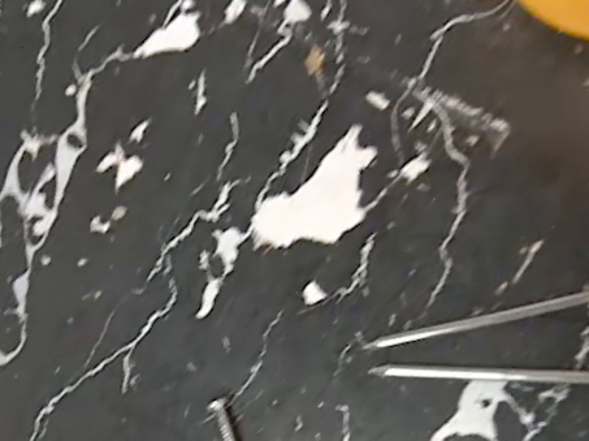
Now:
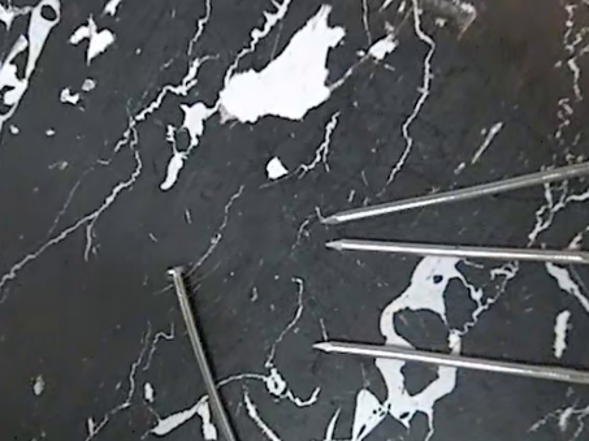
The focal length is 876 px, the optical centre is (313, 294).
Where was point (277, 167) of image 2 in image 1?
[314, 292]
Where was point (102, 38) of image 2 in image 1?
[130, 165]
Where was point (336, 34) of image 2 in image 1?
[367, 155]
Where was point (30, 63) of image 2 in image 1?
[59, 192]
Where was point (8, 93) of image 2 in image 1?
[37, 223]
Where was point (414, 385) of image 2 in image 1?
out of view
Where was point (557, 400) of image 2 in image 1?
out of view
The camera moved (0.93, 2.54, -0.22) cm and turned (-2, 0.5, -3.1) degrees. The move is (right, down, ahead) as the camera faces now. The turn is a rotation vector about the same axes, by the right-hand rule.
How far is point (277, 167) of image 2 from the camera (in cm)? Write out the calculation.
Match in image 1: (314, 292)
Lens distortion: small, but non-square pixels can throw off triangulation
Depth ~ 25.7 cm
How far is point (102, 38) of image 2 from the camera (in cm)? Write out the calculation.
Match in image 1: (130, 165)
Lens distortion: small, but non-square pixels can throw off triangulation
Depth ~ 28.2 cm
